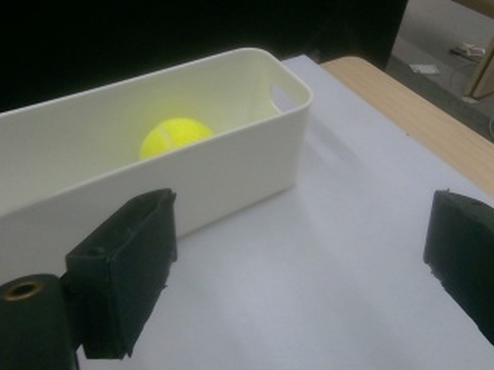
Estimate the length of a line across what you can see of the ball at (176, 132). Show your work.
Physical size: about 5.3 cm
Opposite edges: (141, 145), (202, 123)
Size in the image = sqrt((202 - 141)^2 + (145 - 123)^2) = 65 px
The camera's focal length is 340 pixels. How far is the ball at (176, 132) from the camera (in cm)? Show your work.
Distance = focal length * physical size / size in the image = 340 * 5.3 / 65 = 27.7 cm
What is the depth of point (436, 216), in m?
0.092
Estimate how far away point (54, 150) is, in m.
0.257
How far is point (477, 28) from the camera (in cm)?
202.3
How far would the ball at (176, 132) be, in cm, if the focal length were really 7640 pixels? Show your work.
Distance = focal length * physical size / size in the image = 7640 * 5.3 / 65 = 623.0 cm
